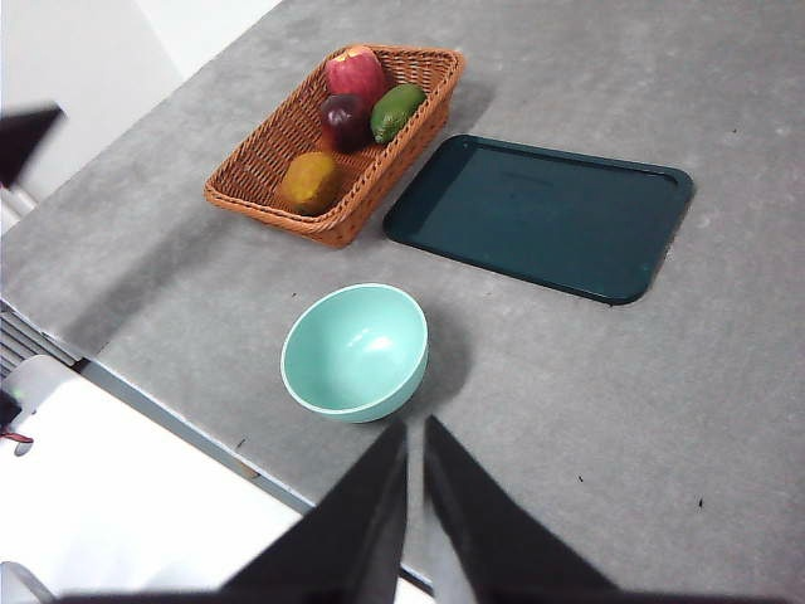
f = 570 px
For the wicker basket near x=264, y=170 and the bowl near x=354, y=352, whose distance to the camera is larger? wicker basket
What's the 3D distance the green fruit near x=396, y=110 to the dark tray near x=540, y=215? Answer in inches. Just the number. 7.9
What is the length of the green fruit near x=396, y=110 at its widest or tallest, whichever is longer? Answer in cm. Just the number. 7.4
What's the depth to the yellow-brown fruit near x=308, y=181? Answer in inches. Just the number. 23.1
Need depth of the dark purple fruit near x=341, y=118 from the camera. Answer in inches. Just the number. 24.8
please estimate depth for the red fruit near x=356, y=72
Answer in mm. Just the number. 661
